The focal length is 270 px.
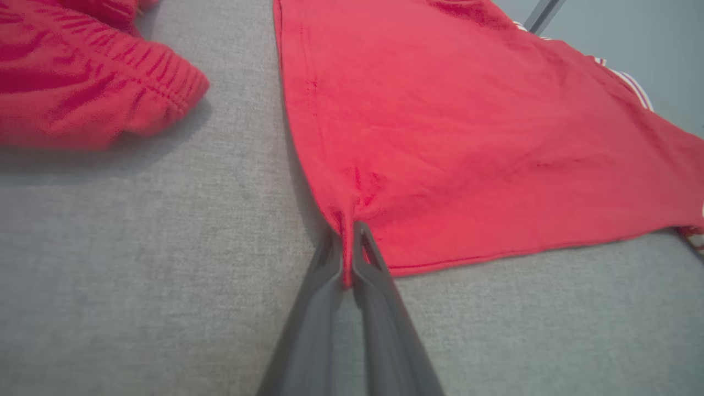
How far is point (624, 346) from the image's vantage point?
4.90 inches

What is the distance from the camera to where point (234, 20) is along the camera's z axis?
0.547ft

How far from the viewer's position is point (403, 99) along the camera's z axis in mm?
157

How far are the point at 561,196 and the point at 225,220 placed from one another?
6.87 inches

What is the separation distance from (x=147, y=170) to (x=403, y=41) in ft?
0.595

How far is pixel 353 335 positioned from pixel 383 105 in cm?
11.5

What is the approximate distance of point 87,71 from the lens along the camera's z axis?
0.086 metres

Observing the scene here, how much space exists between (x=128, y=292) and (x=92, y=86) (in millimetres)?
66

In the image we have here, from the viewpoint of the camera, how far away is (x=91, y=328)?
76 mm

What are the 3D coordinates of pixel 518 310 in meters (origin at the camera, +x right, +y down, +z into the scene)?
(0.074, 0.052, 0.115)

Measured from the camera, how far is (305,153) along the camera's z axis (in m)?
0.117

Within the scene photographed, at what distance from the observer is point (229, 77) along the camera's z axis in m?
0.136

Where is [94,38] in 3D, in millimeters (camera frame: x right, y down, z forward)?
(-88, -53, 90)

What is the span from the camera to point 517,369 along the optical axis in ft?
0.344

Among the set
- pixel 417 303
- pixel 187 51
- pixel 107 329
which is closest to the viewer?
pixel 107 329

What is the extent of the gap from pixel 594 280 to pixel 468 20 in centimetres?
25.9

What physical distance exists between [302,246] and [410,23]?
0.209m

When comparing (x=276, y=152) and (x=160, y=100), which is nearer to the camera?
(x=160, y=100)

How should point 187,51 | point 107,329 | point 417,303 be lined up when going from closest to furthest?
point 107,329, point 417,303, point 187,51

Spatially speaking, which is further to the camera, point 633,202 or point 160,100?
point 633,202

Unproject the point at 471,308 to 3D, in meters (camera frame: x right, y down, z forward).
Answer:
(0.050, 0.048, 0.109)

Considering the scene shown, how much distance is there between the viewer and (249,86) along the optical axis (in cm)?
13.6

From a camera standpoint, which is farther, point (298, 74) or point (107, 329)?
point (298, 74)
